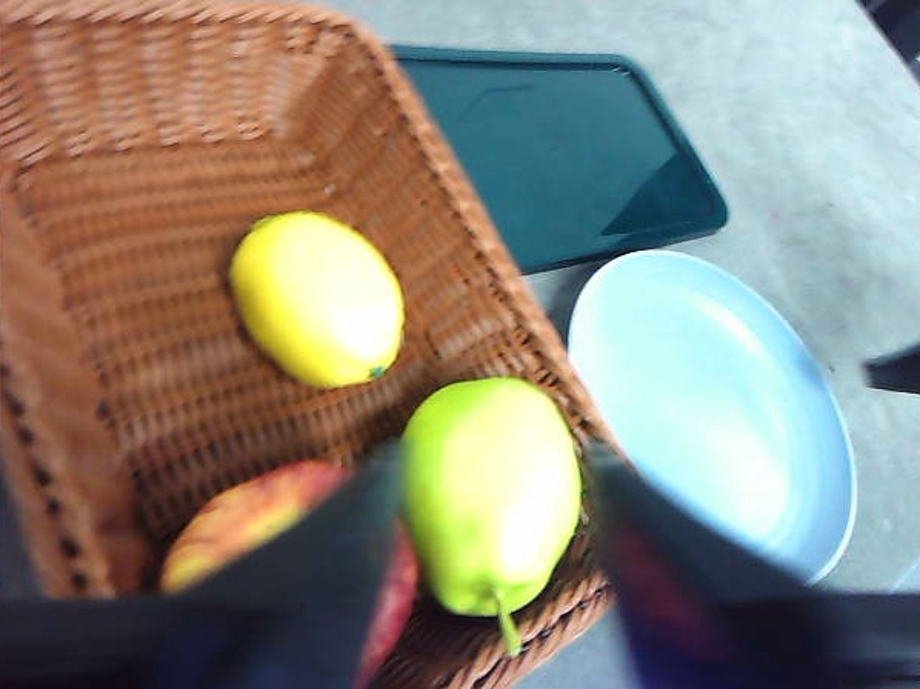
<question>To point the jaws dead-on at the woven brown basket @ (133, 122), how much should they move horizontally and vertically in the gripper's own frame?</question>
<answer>16.0 centimetres to the left; 4.5 centimetres up</answer>
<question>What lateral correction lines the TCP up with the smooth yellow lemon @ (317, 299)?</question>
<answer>6.6 centimetres to the left</answer>
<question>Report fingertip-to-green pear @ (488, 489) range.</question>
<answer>11.0 centimetres</answer>
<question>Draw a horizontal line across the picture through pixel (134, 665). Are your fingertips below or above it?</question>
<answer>above</answer>
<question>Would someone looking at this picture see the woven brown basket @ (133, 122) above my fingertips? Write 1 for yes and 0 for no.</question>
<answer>1</answer>
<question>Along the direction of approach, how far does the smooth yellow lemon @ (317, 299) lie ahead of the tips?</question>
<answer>13.1 centimetres</answer>
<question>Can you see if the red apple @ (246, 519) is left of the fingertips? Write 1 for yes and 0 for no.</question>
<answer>1</answer>
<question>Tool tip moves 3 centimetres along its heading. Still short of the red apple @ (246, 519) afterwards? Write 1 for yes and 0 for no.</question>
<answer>1</answer>
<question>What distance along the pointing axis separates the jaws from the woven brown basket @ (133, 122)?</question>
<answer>20.5 centimetres</answer>
